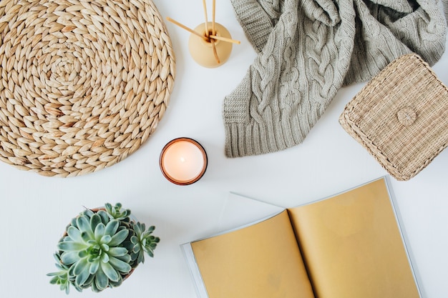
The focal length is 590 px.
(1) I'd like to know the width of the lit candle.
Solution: The estimated width of the lit candle is 7.6 cm.
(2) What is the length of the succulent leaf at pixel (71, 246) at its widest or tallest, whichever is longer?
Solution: The true length of the succulent leaf at pixel (71, 246), not its pixel size, is 4.2 cm.
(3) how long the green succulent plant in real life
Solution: Taking its longest dimension, the green succulent plant measures about 16.6 cm.
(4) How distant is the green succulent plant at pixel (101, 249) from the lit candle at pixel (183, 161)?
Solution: The 3D distance between the lit candle at pixel (183, 161) and the green succulent plant at pixel (101, 249) comes to 20.2 cm.
